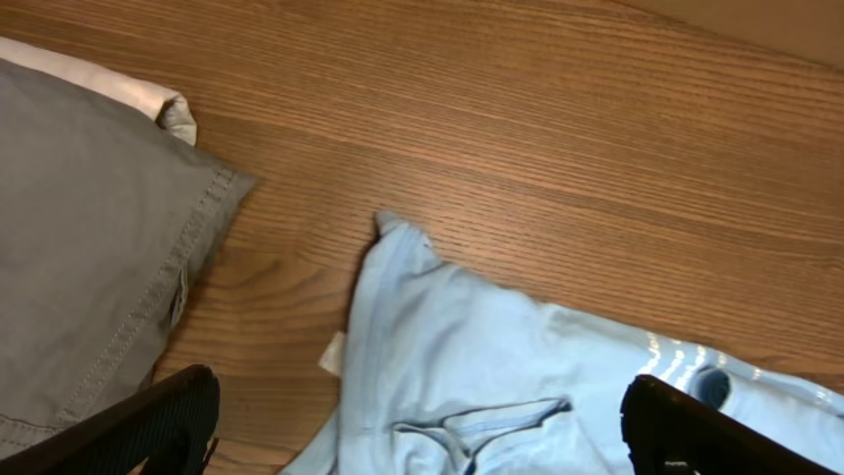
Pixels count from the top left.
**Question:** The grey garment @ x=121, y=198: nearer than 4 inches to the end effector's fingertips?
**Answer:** no

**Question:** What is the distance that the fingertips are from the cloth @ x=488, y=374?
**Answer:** approximately 8.3 inches

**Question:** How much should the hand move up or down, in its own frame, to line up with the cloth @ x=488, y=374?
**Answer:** 5.5 inches down

